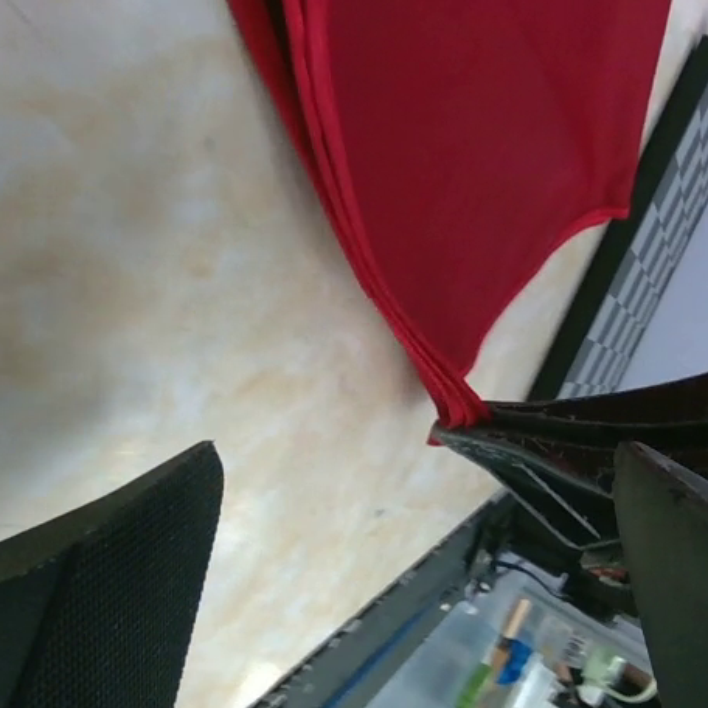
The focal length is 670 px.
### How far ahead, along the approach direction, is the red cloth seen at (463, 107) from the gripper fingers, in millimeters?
128

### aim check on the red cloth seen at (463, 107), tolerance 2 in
Yes

